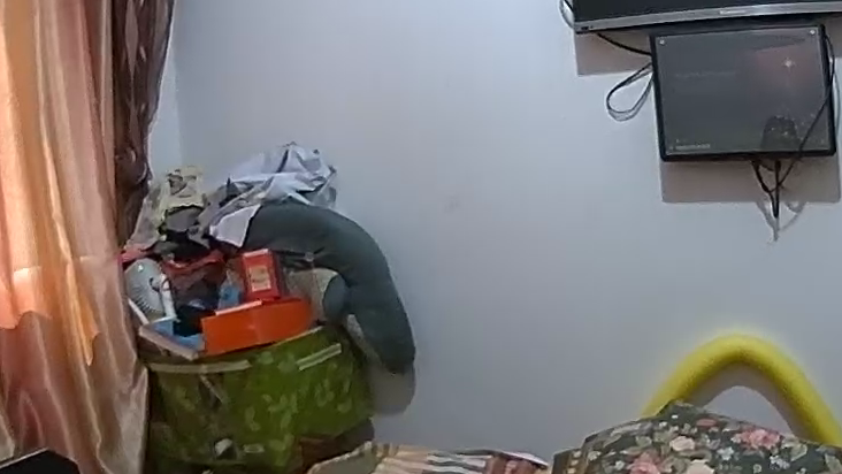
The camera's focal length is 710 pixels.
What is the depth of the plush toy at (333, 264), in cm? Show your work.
True span ≈ 51.2 cm
Edge pixels: (267, 204), (412, 336)
Apparent span = √((412 − 267)² + (336 − 204)²) = 196 px
Depth = focal length × true span ÷ apparent span = 710 × 51.2 ÷ 196 = 185.5 cm
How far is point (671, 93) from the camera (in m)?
1.465
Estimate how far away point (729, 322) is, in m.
1.590
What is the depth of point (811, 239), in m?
1.476
